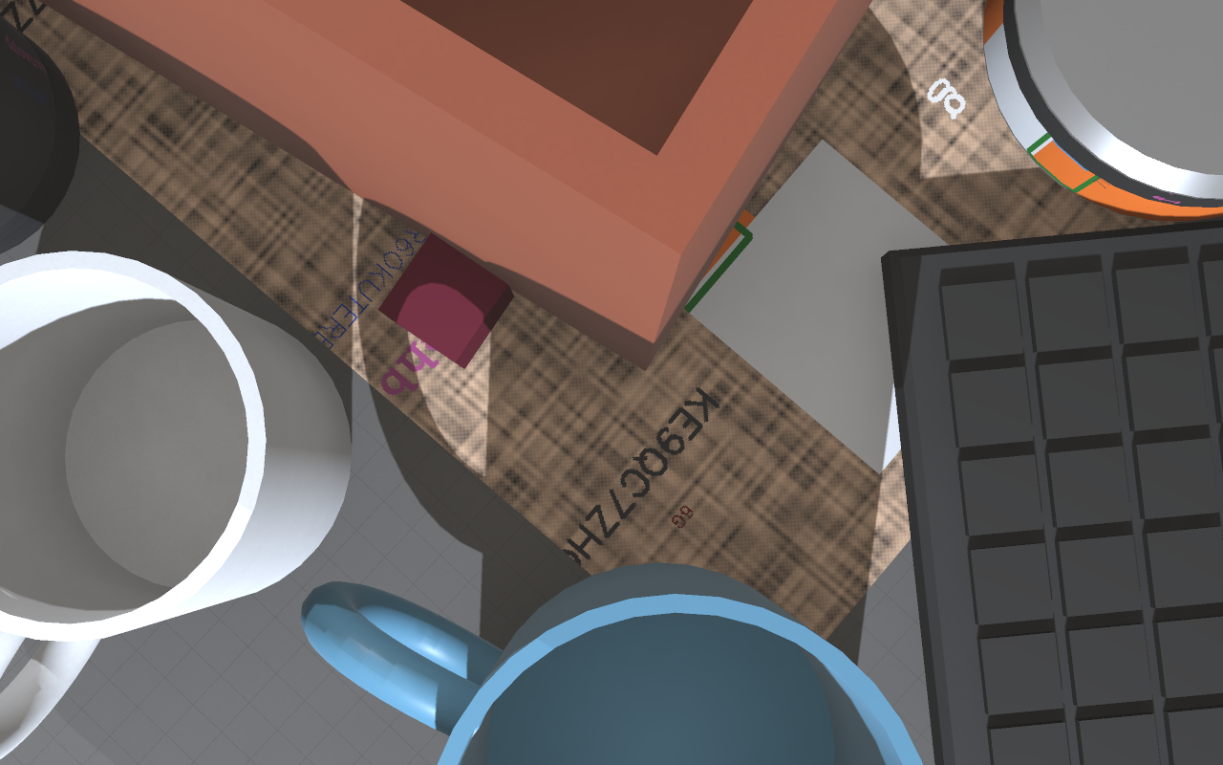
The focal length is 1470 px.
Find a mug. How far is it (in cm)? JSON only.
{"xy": [617, 676], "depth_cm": 32.5}
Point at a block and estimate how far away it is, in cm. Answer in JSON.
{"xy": [447, 300], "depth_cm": 31.5}
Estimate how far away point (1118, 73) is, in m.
0.303
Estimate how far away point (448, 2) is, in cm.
33.7
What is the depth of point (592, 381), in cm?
33.4
